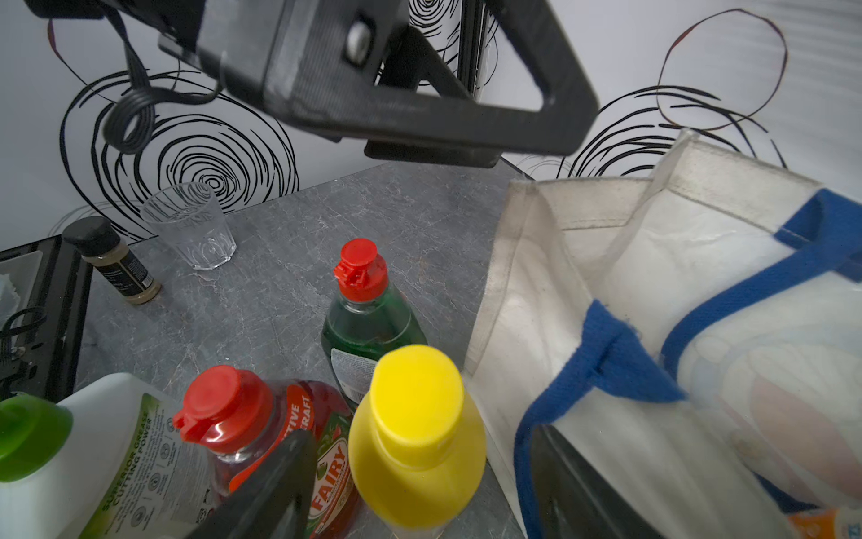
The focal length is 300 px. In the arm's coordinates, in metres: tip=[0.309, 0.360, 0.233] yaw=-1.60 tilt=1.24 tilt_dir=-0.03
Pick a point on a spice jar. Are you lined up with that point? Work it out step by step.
Spice jar: pixel (112, 262)
Going straight down, the gripper lands at: (424, 440)
Error right in the picture ≈ -0.365 m
Error up in the picture ≈ 0.217 m
Picture right, in the arm's axes = (cos(yaw), sin(yaw)) = (cos(-1.60), sin(-1.60)) = (-0.029, -1.000)
Picture up, in the arm's axes = (-sin(yaw), cos(yaw)) = (1.000, -0.029)
Move = error right × picture right + error up × picture up = -0.365 × (-0.029, -1.000) + 0.217 × (1.000, -0.029) = (0.228, 0.359) m
Goal = tip + move = (0.309, 0.360) + (0.228, 0.359) = (0.537, 0.719) m
Length of the move = √(0.228² + 0.359²) = 0.425 m
Lined up (within 0.02 m)? 0.425 ≥ 0.02, so no
